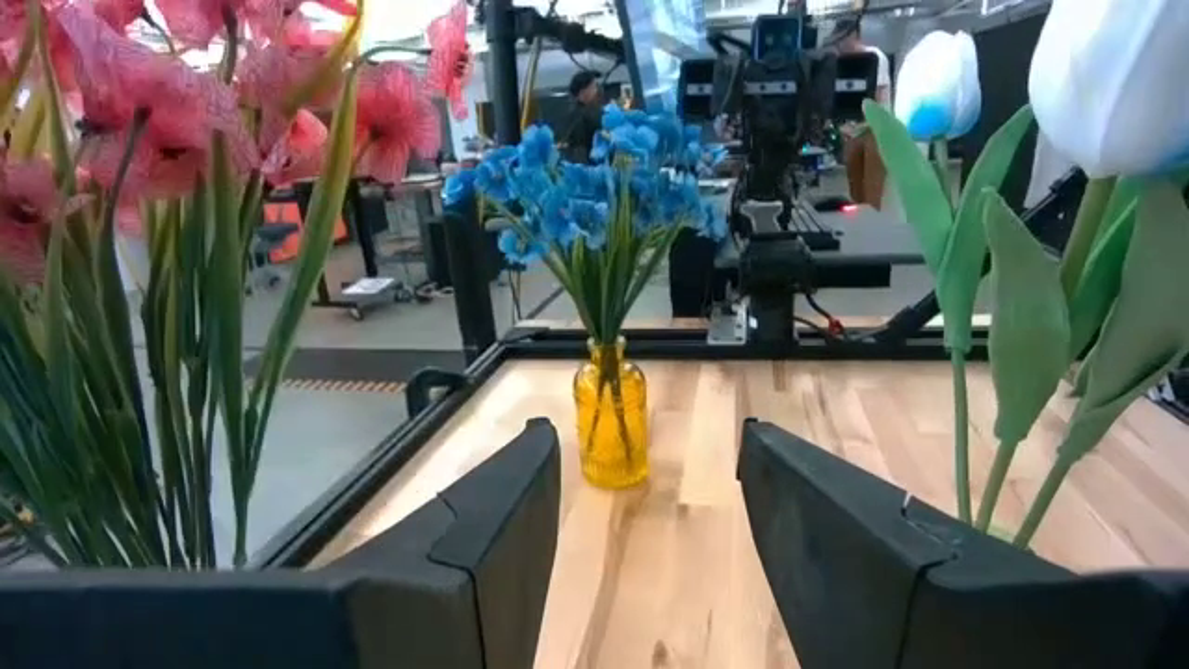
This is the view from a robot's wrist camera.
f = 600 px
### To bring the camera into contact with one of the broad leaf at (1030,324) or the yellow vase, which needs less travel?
the broad leaf

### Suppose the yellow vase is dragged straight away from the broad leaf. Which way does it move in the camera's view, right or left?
left

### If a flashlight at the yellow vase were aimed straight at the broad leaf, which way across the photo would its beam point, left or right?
right

